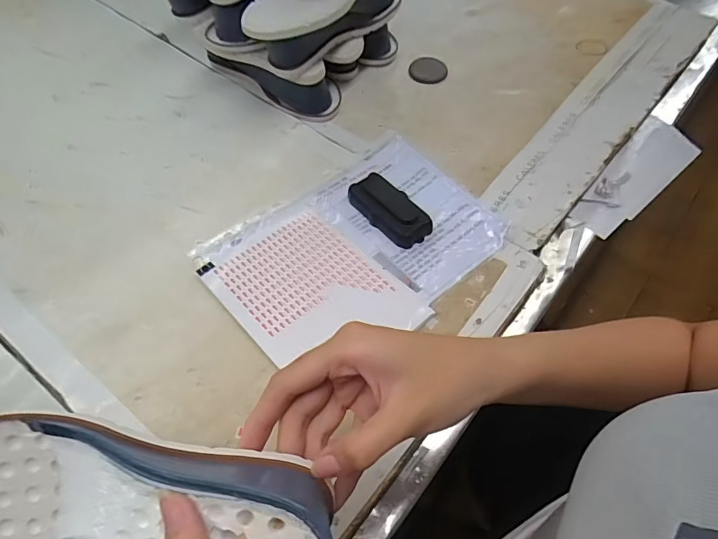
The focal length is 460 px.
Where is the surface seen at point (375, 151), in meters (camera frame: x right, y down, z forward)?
(0.022, -0.150, 0.604)

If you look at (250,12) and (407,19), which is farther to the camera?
(407,19)

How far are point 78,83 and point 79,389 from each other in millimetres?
487

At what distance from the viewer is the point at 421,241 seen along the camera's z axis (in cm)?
52.8

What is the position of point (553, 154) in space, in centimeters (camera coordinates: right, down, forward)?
(25.8, -15.0, 60.5)

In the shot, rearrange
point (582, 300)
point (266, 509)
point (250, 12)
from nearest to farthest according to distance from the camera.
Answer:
point (266, 509) < point (250, 12) < point (582, 300)

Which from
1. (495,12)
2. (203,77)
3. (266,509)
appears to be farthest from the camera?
(495,12)

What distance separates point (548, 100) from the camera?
66.2cm

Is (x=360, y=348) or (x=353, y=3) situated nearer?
(x=360, y=348)

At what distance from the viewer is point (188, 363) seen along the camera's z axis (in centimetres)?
44.9

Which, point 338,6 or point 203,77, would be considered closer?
point 338,6

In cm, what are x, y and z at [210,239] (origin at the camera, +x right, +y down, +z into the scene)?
(-16.7, -3.2, 53.2)

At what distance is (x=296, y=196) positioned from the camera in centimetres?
57.0

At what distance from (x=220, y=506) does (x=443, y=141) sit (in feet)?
1.74

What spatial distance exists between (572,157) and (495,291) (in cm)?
24.5

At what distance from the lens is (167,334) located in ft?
1.53

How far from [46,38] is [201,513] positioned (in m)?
0.85

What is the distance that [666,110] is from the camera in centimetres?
77.9

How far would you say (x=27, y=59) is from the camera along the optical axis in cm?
74.8

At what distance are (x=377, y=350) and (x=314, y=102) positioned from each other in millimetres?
498

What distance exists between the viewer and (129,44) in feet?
2.52

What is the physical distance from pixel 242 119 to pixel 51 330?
0.35 metres

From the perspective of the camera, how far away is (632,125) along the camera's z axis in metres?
0.63
